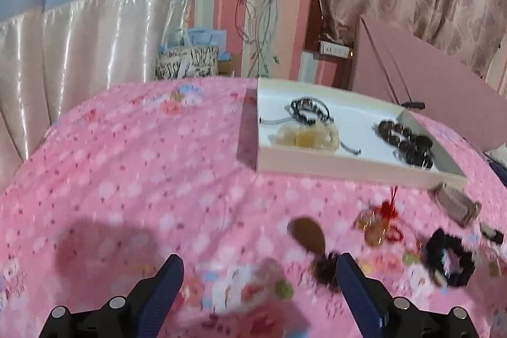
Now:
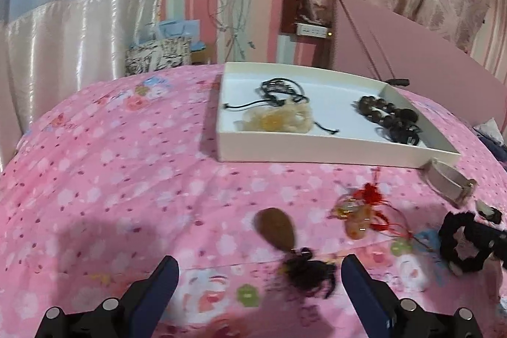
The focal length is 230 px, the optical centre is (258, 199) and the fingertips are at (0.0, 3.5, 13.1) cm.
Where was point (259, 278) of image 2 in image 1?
[293, 275]
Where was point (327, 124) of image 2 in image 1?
[350, 144]
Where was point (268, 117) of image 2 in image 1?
[301, 135]
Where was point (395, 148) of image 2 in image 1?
[410, 171]
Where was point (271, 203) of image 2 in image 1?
[303, 212]
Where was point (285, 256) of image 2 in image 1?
[316, 258]
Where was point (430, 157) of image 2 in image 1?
[440, 180]
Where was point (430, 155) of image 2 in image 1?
[441, 179]
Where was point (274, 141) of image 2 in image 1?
[306, 157]
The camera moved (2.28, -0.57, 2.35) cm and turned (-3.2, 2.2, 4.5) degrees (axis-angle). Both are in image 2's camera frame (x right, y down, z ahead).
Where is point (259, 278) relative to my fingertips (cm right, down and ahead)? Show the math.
Match in image 1: (293, 275)
Lens distortion: small
Without the rotation = (293, 275) rotated by (3.2, -2.2, -4.5) degrees = (289, 258)
Shift in x = 289 − 259 = 30 px
Pixels from centre = 289 − 258 = 31 px
Depth = (focal length × move right − pixels from centre × move ahead) ÷ shift = (230 × 2.28 − 31 × 2.35) ÷ 30 = (524.4 − 72.85) ÷ 30 = 451.55 ÷ 30 = 15.1 cm
Right of the camera ≈ 0.0 cm
Down from the camera ≈ 5.4 cm
From the fingertips = (right, down, depth) − fingertips = (0.0, 5.4, 15.1) − (0.0, 3.5, 13.1) = (0.0, 1.9, 2.0) cm
Would the fingertips close on that exact spot? no
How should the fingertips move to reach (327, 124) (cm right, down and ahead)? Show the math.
Match in image 1: (350, 144)
Lens distortion: small
Without the rotation = (350, 144) rotated by (3.2, -2.2, -4.5) degrees = (336, 124)
Shift in x = 336 − 327 = 9 px, too small to triangulate
Depth ≈ 28.3 cm
Right of the camera ≈ 9.1 cm
Down from the camera ≈ -9.9 cm
From the fingertips = (right, down, depth) − fingertips = (9.1, -9.9, 28.3) − (0.0, 3.5, 13.1) = (9.1, -13.4, 15.2) cm
Would the fingertips close on that exact spot? no
